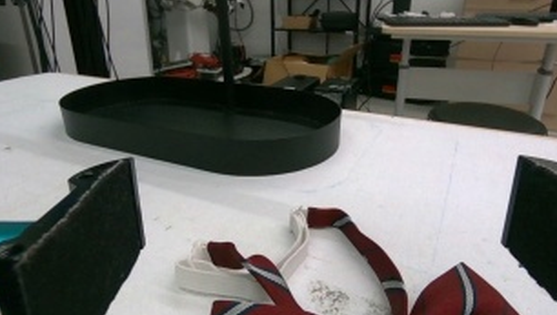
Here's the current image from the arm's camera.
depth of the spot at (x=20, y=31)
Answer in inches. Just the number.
77.2
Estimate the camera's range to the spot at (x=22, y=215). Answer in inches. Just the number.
9.9
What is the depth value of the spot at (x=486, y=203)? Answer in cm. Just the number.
26.3
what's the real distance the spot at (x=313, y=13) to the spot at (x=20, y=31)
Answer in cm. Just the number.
227.3
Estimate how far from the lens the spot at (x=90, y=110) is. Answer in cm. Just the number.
45.5
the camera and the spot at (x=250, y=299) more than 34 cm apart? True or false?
false
